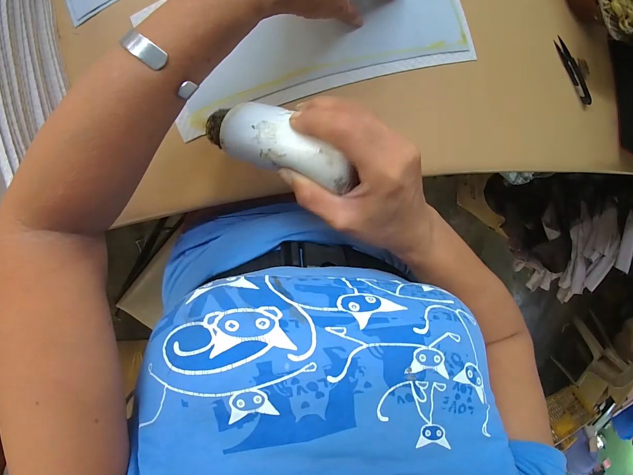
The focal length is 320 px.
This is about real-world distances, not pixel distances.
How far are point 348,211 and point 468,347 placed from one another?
11.7cm

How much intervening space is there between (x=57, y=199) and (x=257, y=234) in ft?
0.561

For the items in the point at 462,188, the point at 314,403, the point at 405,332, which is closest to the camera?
the point at 314,403

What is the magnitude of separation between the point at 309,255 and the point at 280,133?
0.097 metres

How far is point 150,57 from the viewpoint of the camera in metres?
0.118

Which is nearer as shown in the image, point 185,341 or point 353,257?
point 185,341

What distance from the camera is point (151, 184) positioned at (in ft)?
0.851

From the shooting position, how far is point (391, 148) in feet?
0.525

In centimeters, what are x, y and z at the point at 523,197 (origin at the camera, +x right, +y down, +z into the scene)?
(58.4, -12.8, 74.4)

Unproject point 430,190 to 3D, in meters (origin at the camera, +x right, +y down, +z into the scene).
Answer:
(0.398, -0.170, 1.049)

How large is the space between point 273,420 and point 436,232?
165mm

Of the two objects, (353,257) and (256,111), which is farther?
(353,257)

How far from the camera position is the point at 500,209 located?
806 millimetres

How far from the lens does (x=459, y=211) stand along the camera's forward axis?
1.159 metres

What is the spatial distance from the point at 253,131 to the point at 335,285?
0.354 feet

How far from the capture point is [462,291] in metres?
0.225

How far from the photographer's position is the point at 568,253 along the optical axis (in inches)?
27.23

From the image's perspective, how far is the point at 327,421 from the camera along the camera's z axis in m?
0.140

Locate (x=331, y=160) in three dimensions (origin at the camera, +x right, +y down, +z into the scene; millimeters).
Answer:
(9, -43, 173)

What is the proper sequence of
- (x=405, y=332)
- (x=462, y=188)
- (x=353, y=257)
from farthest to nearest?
(x=462, y=188)
(x=353, y=257)
(x=405, y=332)

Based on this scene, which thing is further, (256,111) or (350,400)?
(256,111)

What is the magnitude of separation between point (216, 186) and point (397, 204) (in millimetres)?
159

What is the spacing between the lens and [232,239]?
10.76 inches
